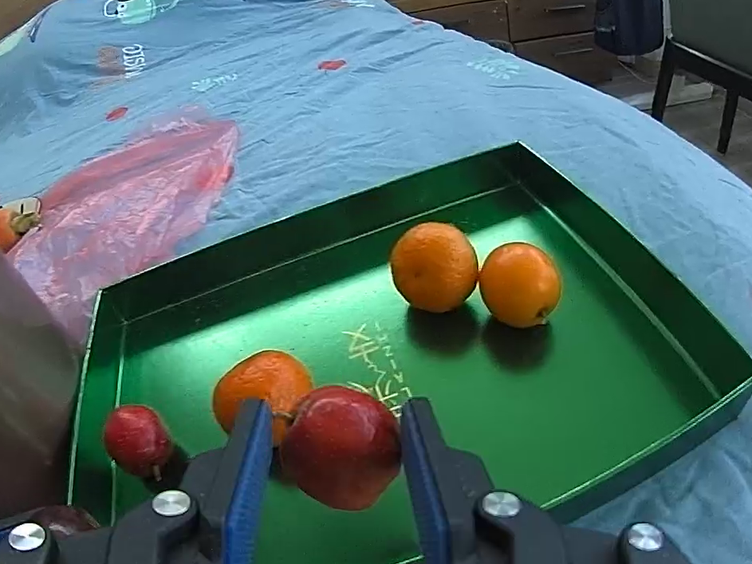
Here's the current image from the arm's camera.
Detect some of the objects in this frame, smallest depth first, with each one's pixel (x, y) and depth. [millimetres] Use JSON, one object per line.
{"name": "orange fruit", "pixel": [278, 378], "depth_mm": 200}
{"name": "orange fruit", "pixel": [521, 285], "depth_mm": 214}
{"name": "orange fruit", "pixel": [433, 265], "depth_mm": 231}
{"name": "wooden drawer cabinet", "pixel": [577, 57], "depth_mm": 1470}

